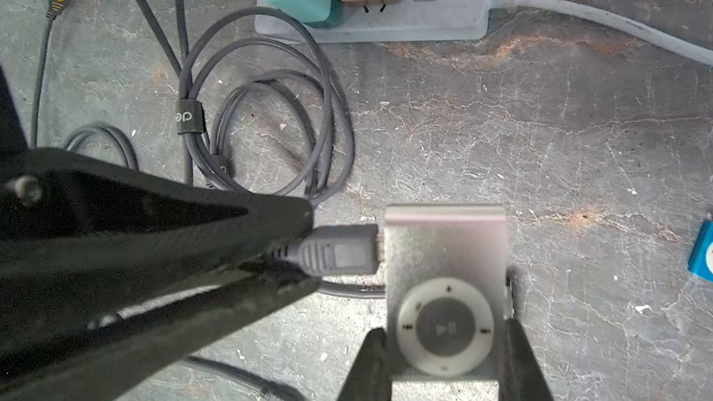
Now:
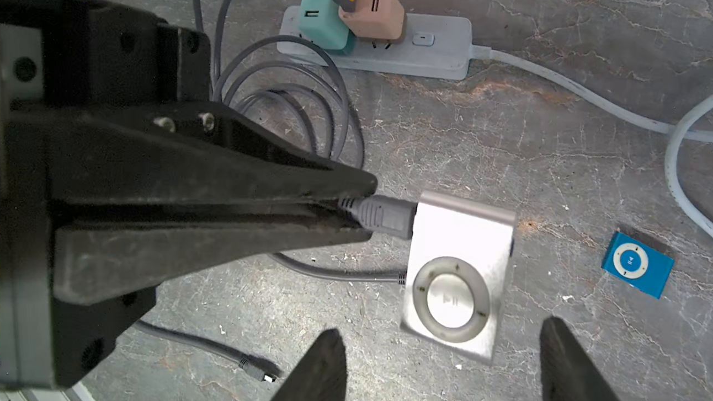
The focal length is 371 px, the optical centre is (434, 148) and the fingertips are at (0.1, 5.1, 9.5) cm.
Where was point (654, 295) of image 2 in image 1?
out of view
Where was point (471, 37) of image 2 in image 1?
out of view
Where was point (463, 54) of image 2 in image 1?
[479, 4]
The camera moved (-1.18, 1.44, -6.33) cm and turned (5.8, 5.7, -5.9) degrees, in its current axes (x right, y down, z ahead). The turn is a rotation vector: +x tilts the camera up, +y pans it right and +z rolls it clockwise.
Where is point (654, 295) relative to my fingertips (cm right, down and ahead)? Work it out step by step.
In image 1: out of view, so can't triangulate
Depth ≈ 25.7 cm
Right of the camera ≈ 15.2 cm
Down from the camera ≈ 9.5 cm
Offset = (right, down, depth) - fingertips = (15.2, 9.5, 25.7) - (0.1, 5.1, 9.5) = (15.1, 4.4, 16.2) cm
Between the fingers? no
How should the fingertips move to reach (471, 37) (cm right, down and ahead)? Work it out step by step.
In image 1: out of view, so can't triangulate
Depth ≈ 30.6 cm
Right of the camera ≈ 3.0 cm
Down from the camera ≈ -8.5 cm
Offset = (right, down, depth) - fingertips = (3.0, -8.5, 30.6) - (0.1, 5.1, 9.5) = (2.9, -13.6, 21.1) cm
Between the fingers? no
